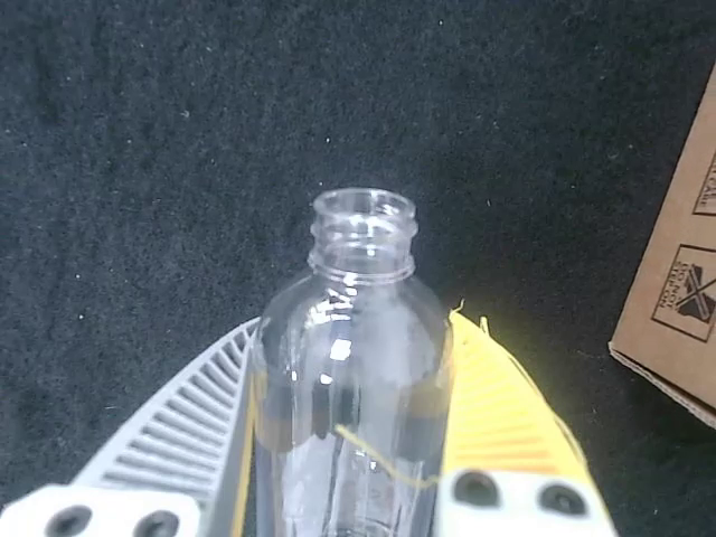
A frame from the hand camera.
[request] Say the depth of the point at (43,298). Tell me briefly.
[reply] 0.162 m from the camera.
[request] Range to the point at (118,158)? Tell me briefly.
[reply] 0.155 m, roughly.
[request] Report the depth value at the point at (285,44). Tell me briefly.
[reply] It's roughly 0.150 m from the lens.
[request] How far is the point at (82,29) from me, looking through this camera? Tell me briefly.
[reply] About 0.150 m.
